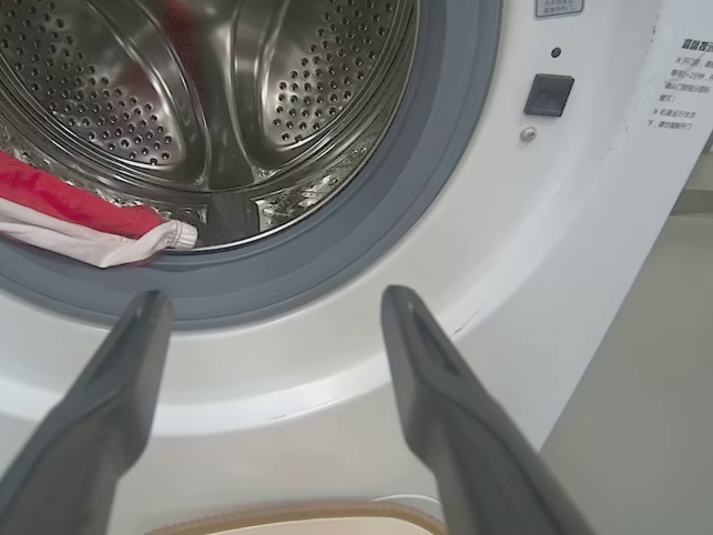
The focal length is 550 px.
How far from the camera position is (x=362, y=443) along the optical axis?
425 millimetres

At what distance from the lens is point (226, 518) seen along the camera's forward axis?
0.43 metres

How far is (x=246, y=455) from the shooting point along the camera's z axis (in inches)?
16.00

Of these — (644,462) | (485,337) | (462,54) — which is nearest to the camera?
(462,54)

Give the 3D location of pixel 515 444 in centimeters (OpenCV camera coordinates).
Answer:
(2.0, 2.2, 7.4)

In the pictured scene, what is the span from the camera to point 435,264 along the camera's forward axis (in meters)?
0.36

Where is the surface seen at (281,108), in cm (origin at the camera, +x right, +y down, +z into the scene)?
(-8.3, -17.7, 58.8)

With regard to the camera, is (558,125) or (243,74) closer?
(558,125)

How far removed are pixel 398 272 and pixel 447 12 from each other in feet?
0.53

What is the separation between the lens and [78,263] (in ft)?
1.09

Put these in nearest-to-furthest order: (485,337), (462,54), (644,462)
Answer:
1. (462,54)
2. (485,337)
3. (644,462)

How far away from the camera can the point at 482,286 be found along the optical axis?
366 mm

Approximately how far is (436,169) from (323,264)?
0.09 meters

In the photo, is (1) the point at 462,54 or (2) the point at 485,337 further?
(2) the point at 485,337

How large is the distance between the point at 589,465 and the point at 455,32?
2.029 ft

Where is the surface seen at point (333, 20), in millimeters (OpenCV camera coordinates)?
(-21, -244, 519)

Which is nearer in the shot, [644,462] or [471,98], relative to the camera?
[471,98]

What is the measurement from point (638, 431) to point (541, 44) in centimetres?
64.1

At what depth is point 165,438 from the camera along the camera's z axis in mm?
377

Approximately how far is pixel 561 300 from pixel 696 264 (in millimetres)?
923

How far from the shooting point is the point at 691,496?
0.70m

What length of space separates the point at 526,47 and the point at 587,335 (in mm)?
211

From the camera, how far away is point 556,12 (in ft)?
0.92
